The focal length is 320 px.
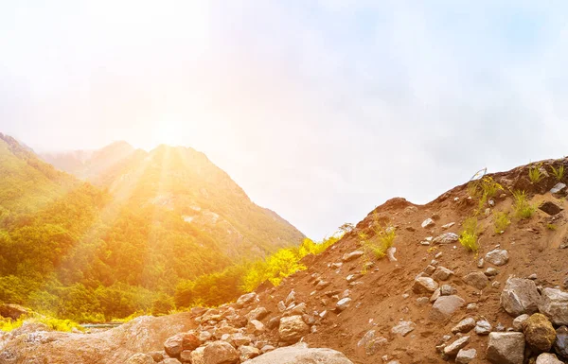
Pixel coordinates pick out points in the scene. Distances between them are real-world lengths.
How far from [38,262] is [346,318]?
78.7 m

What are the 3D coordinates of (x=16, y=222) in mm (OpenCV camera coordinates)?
(-61833, 9412, 72875)

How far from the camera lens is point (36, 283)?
196 feet

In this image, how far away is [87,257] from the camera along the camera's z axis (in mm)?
72312

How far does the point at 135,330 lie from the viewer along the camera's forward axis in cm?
890

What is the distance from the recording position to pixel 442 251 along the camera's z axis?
6.85 meters

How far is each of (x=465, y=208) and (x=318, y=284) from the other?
434 cm

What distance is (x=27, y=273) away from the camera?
203 ft

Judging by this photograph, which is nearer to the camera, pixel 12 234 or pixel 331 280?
pixel 331 280

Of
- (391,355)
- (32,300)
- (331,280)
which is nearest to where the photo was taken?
(391,355)

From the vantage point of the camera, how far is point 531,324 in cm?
398

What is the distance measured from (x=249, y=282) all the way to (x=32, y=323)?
273 inches

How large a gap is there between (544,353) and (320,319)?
13.5ft

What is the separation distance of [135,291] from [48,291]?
51.5ft

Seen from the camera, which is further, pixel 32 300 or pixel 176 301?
pixel 32 300

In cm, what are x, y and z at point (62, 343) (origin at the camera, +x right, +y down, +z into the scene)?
(-544, 398, 776)

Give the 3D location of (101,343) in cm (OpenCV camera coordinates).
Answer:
(-475, 422, 821)

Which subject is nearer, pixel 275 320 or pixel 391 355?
pixel 391 355

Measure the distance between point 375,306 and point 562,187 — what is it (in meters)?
4.79

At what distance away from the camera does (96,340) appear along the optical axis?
27.0ft

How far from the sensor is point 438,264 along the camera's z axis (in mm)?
6469

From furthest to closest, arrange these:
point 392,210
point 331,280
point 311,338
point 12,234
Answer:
point 12,234
point 392,210
point 331,280
point 311,338

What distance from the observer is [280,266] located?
11.7 metres
